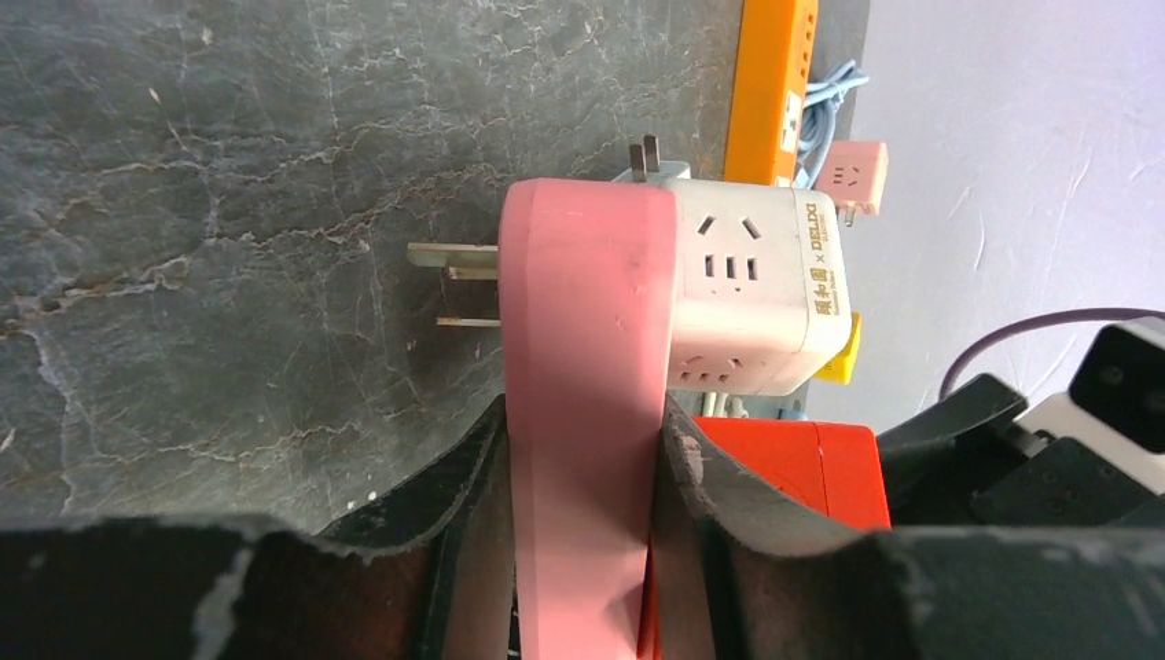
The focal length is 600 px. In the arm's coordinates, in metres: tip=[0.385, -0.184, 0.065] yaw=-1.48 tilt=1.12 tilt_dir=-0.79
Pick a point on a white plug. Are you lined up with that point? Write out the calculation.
White plug: pixel (763, 296)
Spot straight below the gripper: (423, 367)
Error right in the picture: about 0.049 m
Error up in the picture: about 0.022 m
Picture right, in the arm's axes = (cos(yaw), sin(yaw)) = (cos(-1.48), sin(-1.48)) = (0.091, -0.996)
Picture up, in the arm's axes = (-sin(yaw), cos(yaw)) = (0.996, 0.091)
Move = error right * picture right + error up * picture up = 0.049 * (0.091, -0.996) + 0.022 * (0.996, 0.091) = (0.026, -0.047) m
Goal = tip + move = (0.385, -0.184) + (0.026, -0.047) = (0.411, -0.231) m
Distance to move = sqrt(0.026^2 + (-0.047)^2) = 0.054 m
Lined up (within 0.02 m)? 0.054 >= 0.02, so no
